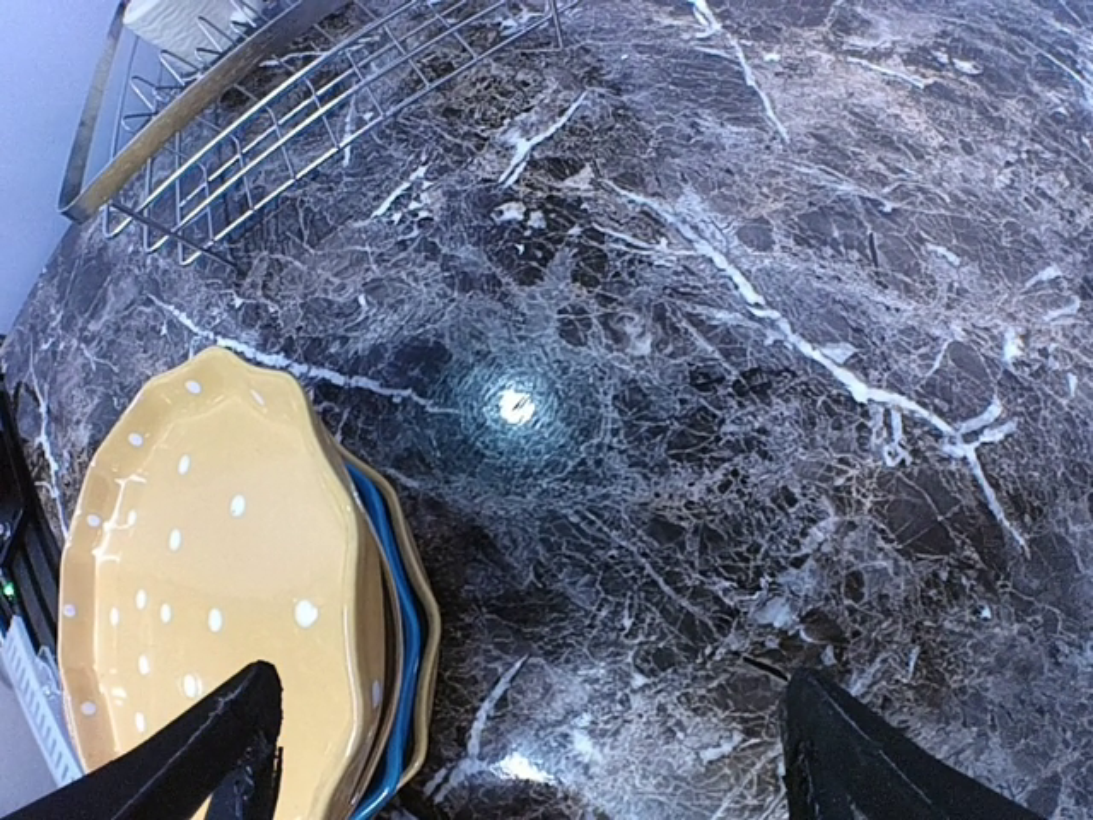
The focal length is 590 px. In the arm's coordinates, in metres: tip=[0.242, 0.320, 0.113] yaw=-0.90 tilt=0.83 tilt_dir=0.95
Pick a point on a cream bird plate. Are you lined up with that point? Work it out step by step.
Cream bird plate: at (222, 550)
Going straight down, the gripper lands at: (623, 660)
Error right in the picture: about -0.125 m
Error up in the picture: about 0.033 m
Picture right, in the arm's axes = (cos(yaw), sin(yaw)) = (cos(-0.90), sin(-0.90)) = (0.622, -0.783)
Picture up, in the arm's axes = (-sin(yaw), cos(yaw)) = (0.783, 0.622)
Move = error right * picture right + error up * picture up = -0.125 * (0.622, -0.783) + 0.033 * (0.783, 0.622) = (-0.052, 0.118) m
Goal = tip + move = (0.242, 0.320) + (-0.052, 0.118) = (0.190, 0.438) m
Length of the move = sqrt((-0.052)^2 + 0.118^2) = 0.129 m
Lined up (within 0.02 m)? 0.129 >= 0.02, so no
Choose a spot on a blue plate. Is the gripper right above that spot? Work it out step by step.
Blue plate: at (385, 784)
Going straight down, the gripper lands at: (623, 660)
Error right in the picture: about -0.067 m
Error up in the picture: about -0.040 m
Picture right, in the arm's axes = (cos(yaw), sin(yaw)) = (cos(-0.90), sin(-0.90)) = (0.622, -0.783)
Picture up, in the arm's axes = (-sin(yaw), cos(yaw)) = (0.783, 0.622)
Move = error right * picture right + error up * picture up = -0.067 * (0.622, -0.783) + (-0.040) * (0.783, 0.622) = (-0.073, 0.028) m
Goal = tip + move = (0.242, 0.320) + (-0.073, 0.028) = (0.169, 0.348) m
Length of the move = sqrt((-0.073)^2 + 0.028^2) = 0.078 m
Lined up (within 0.02 m)? 0.078 >= 0.02, so no
